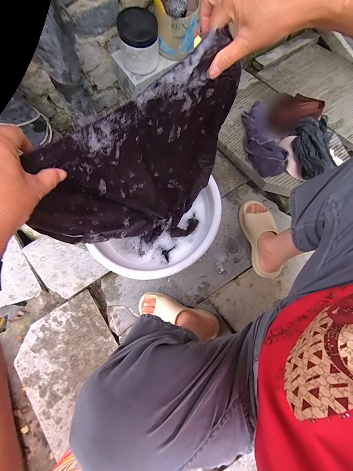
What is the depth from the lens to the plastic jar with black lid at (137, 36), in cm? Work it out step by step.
Edges: (136, 7), (139, 75)
Actual span parallel to the image plane ~ 15.9 cm
Span in the image = sqrt((139 - 136)**2 + (75 - 7)**2) = 68 px
Focal length ~ 210 px
Depth = focal length * actual span / span in the image = 210 * 15.9 / 68 = 49.1 cm
